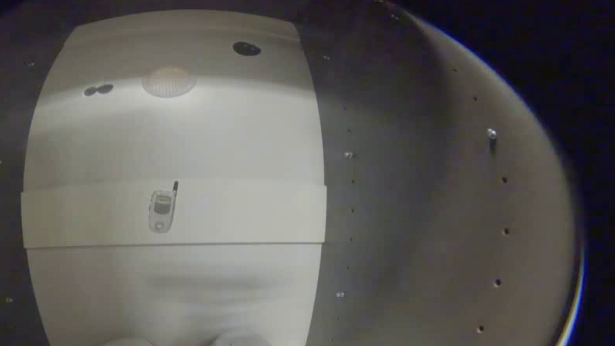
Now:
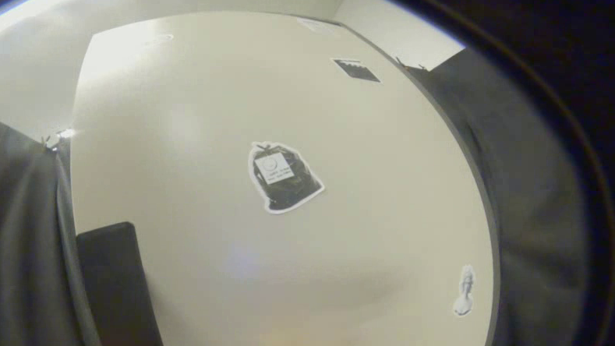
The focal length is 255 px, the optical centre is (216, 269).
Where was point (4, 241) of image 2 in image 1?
out of view
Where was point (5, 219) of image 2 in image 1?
out of view
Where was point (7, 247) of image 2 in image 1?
out of view
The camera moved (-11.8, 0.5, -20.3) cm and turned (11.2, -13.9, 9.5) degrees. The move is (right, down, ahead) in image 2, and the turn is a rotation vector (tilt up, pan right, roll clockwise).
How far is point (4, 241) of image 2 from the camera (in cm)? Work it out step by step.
In image 1: out of view, so can't triangulate
Depth by eye: about 51.9 cm
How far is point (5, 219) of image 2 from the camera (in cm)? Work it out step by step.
In image 1: out of view, so can't triangulate
Depth by eye: about 52.5 cm
